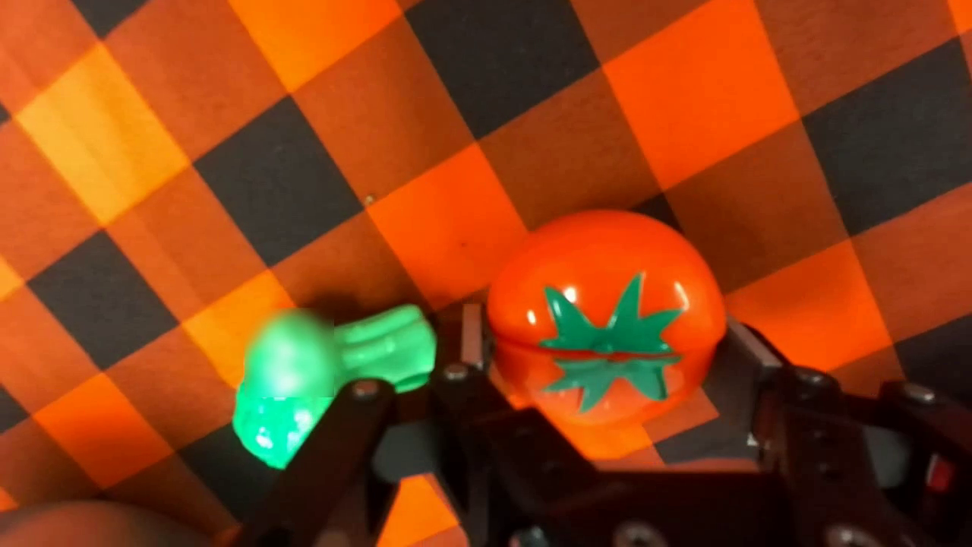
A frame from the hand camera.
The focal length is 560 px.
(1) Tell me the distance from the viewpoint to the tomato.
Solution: Looks like 13.9 cm.
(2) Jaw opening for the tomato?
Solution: I'd estimate 6.0 cm.
